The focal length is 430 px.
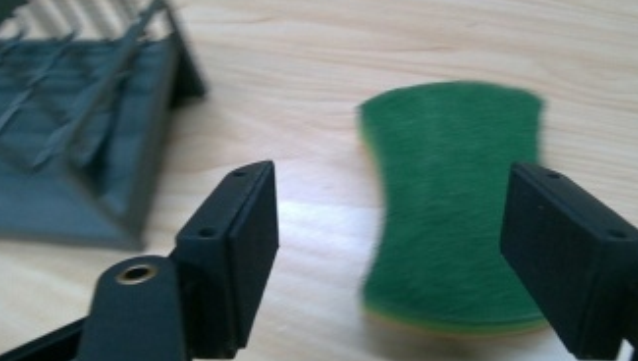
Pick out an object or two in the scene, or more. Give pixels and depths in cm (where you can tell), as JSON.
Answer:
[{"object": "dark wire basket", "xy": [50, 110]}, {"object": "green sponge", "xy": [452, 203], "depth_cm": 14.4}]

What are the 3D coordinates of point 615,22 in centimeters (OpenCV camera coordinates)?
(16.9, -9.0, 22.7)

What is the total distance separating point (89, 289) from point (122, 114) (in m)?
0.073

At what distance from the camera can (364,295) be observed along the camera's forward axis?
0.139 m

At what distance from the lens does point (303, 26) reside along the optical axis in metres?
0.260

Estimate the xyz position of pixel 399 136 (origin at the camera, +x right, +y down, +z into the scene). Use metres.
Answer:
(0.032, -0.017, 0.165)

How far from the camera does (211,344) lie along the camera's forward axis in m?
0.078

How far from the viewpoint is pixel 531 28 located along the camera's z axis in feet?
0.766

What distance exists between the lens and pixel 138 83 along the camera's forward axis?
0.633ft

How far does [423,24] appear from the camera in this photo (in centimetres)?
24.7

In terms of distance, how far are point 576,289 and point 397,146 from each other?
97 millimetres

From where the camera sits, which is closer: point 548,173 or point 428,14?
point 548,173

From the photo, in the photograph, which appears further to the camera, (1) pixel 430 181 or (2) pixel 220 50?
(2) pixel 220 50

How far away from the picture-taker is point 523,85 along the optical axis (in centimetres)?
21.0

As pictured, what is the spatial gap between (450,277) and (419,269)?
0.40 inches

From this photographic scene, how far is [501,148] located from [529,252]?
0.249 ft

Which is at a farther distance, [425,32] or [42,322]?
[425,32]

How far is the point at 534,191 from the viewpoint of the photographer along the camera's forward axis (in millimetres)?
86
